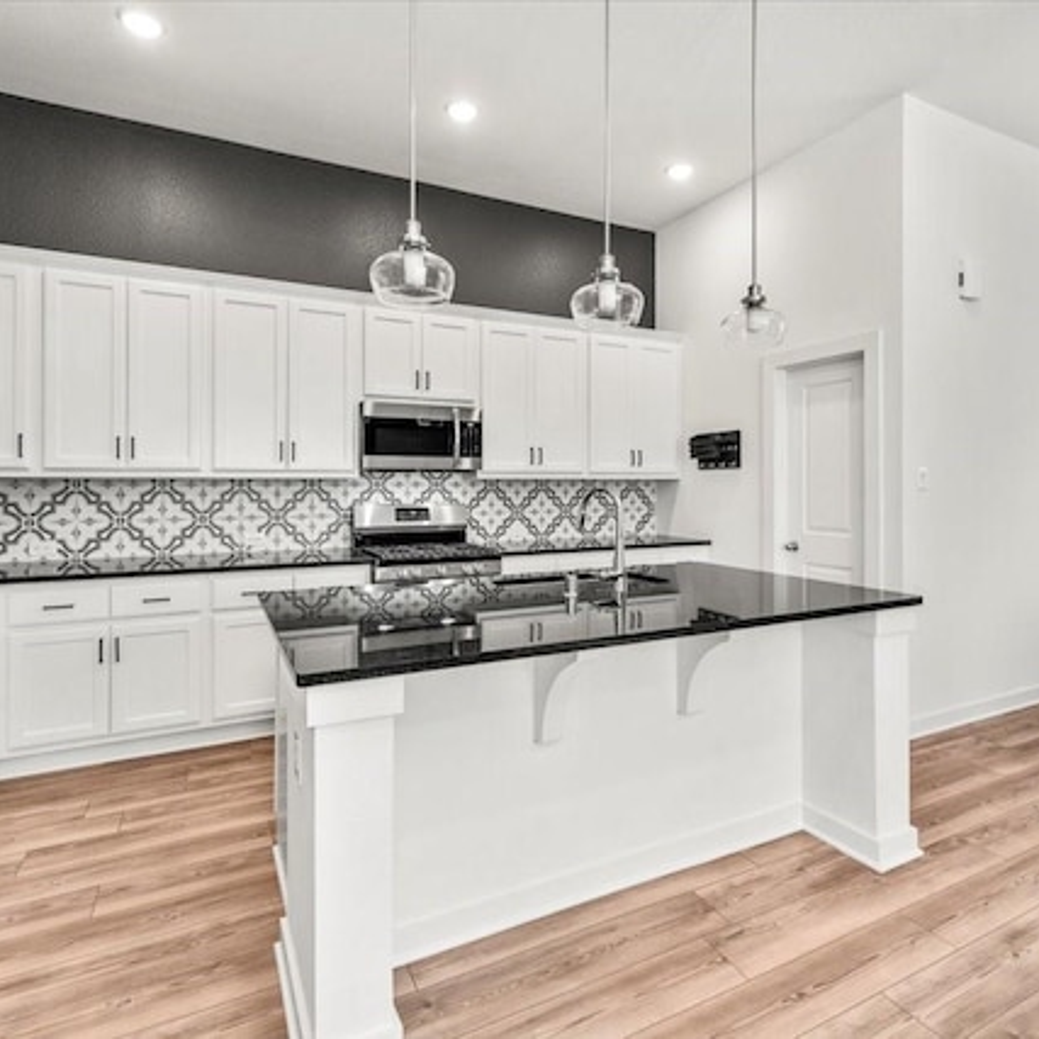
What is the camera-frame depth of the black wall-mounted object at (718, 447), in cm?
492.6
